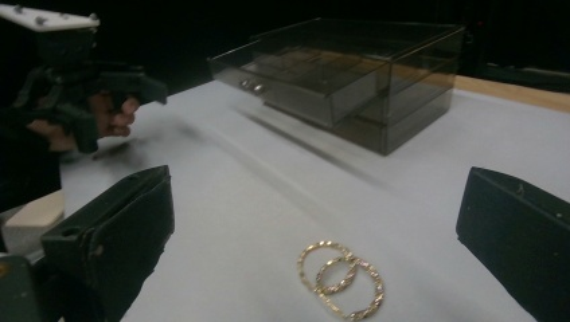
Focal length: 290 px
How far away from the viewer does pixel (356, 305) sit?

Roughly 191 millimeters

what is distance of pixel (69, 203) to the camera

Roughly 328 millimeters

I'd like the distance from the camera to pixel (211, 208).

Roughly 289 millimeters

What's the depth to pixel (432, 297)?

Roughly 188 millimeters

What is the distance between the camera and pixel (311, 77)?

Roughly 344 millimeters

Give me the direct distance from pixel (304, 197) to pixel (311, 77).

Roughly 149 millimeters

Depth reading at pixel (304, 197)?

Roughly 282 millimeters

